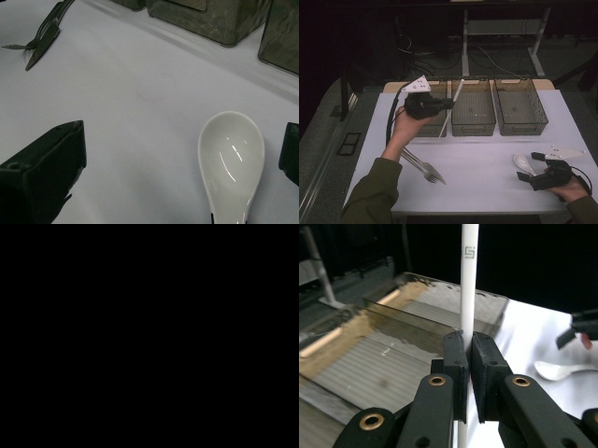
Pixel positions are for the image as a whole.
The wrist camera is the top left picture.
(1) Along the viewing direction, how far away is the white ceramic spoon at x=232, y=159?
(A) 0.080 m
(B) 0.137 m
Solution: (B)
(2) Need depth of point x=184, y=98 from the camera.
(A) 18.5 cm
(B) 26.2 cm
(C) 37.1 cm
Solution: (A)
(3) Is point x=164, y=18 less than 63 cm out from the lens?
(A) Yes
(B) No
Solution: (A)
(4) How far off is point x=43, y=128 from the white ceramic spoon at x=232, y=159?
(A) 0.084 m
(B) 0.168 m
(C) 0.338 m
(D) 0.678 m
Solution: (B)
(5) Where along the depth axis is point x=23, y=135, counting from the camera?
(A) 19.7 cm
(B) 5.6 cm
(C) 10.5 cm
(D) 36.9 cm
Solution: (A)
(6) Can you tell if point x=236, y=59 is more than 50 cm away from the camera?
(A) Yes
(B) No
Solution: (B)
